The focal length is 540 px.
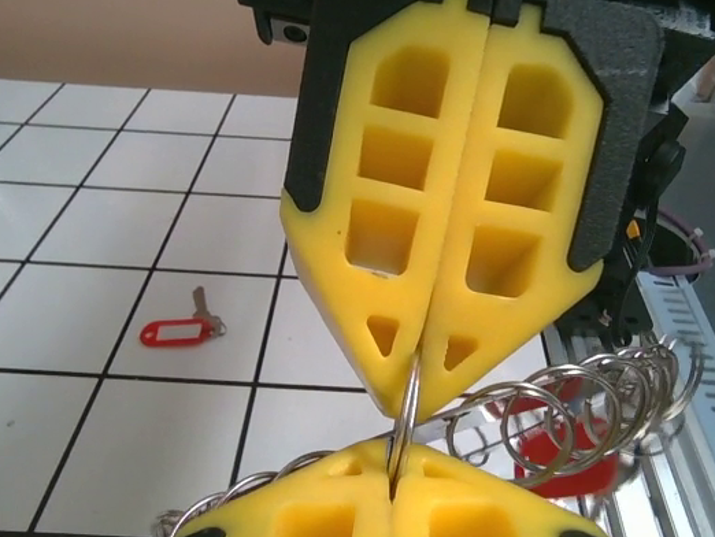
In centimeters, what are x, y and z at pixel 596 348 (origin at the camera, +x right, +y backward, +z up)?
(17.3, -38.3, -5.8)

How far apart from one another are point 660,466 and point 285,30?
32.8cm

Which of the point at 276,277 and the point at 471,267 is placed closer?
the point at 471,267

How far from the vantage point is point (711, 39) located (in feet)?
0.339

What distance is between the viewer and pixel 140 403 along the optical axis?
34.6 cm

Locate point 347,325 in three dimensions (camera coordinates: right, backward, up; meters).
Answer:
(-0.001, -0.083, -0.009)

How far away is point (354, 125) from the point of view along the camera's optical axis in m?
0.081

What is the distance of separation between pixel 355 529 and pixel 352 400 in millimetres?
290

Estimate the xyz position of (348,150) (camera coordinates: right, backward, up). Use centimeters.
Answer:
(-0.1, -8.2, 1.8)

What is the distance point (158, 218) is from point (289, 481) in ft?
1.431

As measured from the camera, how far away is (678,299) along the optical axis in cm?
41.7

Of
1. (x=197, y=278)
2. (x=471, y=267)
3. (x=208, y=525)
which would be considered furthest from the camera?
(x=197, y=278)

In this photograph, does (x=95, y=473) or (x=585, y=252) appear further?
(x=95, y=473)

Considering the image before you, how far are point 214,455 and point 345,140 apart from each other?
0.285 m

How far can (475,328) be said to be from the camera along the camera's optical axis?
8.3 centimetres

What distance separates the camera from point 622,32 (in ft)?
0.258

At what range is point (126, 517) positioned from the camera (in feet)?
0.970

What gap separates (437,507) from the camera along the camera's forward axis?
0.230 ft

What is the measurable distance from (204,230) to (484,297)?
0.412 metres

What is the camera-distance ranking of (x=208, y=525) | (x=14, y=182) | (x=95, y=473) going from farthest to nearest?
(x=14, y=182), (x=95, y=473), (x=208, y=525)

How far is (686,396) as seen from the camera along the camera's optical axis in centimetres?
34.6

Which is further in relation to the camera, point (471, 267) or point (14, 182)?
point (14, 182)

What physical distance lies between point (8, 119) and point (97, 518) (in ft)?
1.539
